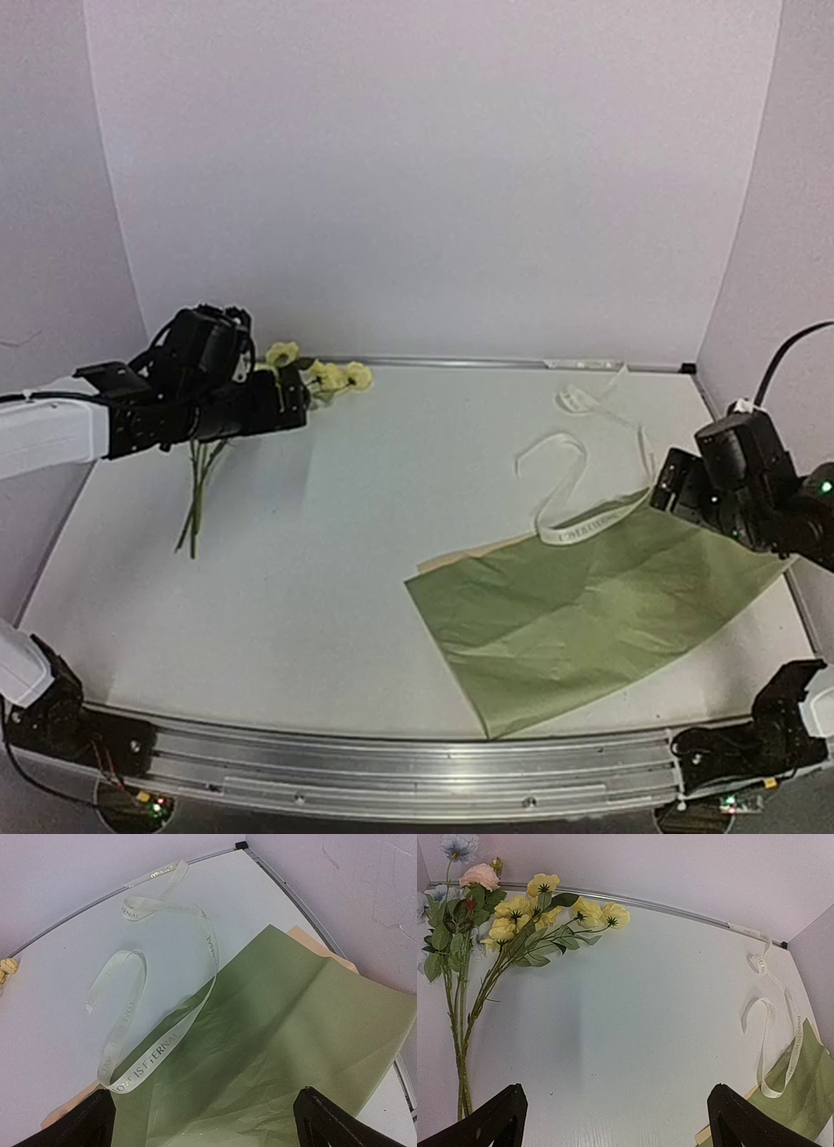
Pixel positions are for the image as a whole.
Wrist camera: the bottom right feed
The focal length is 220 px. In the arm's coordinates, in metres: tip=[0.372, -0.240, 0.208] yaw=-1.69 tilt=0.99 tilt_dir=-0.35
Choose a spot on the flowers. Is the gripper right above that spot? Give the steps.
Flowers: at (514, 907)
Going straight down, the gripper lands at: (568, 1097)
Error right in the picture ≈ -0.125 m
Error up in the picture ≈ 0.265 m
Picture right, in the arm's axes = (cos(yaw), sin(yaw)) = (cos(-1.69), sin(-1.69)) = (-0.119, -0.993)
Picture up, in the arm's axes = (-sin(yaw), cos(yaw)) = (0.993, -0.119)
Move = error right · picture right + error up · picture up = -0.125 · (-0.119, -0.993) + 0.265 · (0.993, -0.119) = (0.278, 0.093) m
Goal = tip + move = (0.372, -0.240) + (0.278, 0.093) = (0.650, -0.147) m
Distance to move = √(0.278² + 0.093²) = 0.293 m
Lined up (within 0.02 m)? 0.293 ≥ 0.02, so no
